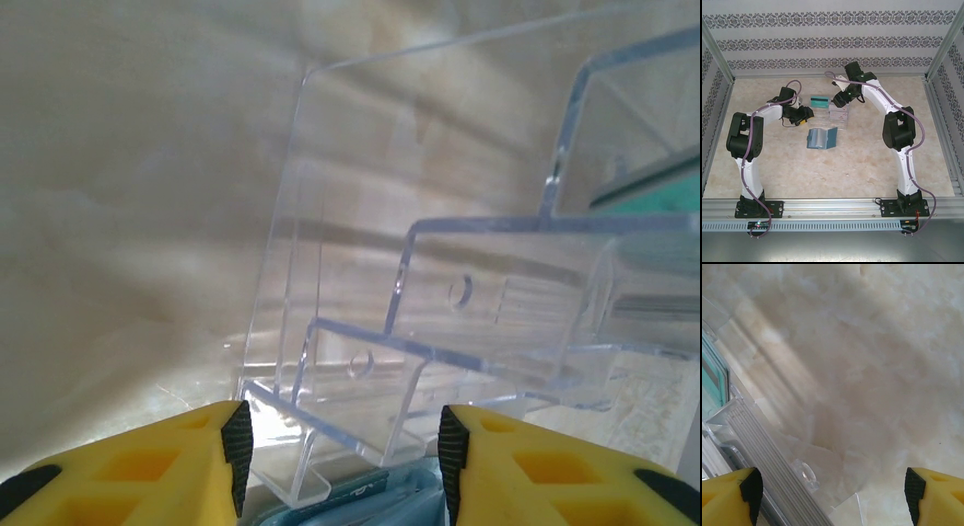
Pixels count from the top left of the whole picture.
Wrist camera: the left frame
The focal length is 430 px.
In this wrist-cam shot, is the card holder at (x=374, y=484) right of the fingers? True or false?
true
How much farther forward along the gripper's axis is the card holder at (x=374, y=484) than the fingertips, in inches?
approx. 1.3 in
